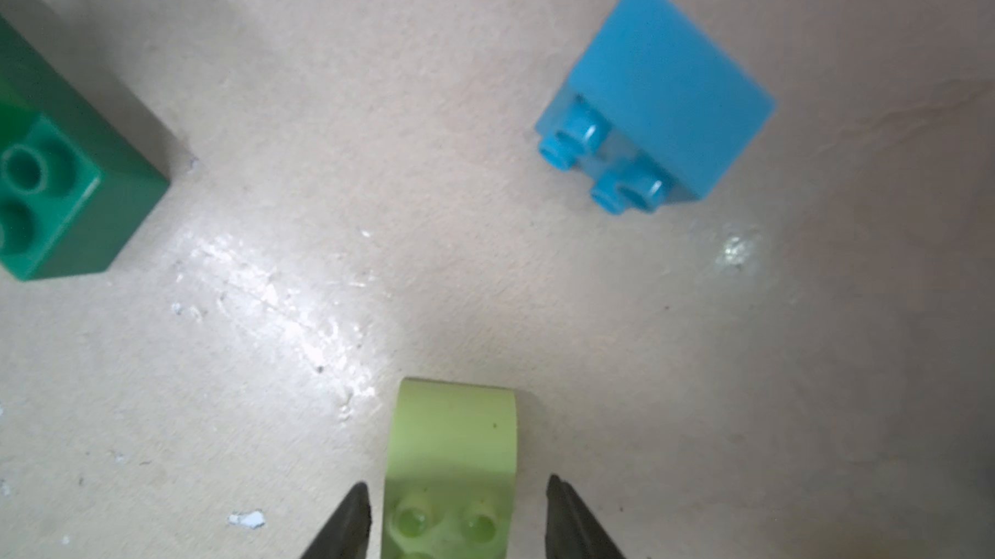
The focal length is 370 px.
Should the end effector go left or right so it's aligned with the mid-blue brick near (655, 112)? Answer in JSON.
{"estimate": "right"}
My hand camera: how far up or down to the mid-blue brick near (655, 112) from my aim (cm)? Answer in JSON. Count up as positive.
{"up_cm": 8.7}
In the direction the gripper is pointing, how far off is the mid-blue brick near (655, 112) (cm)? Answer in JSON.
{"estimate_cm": 0.8}
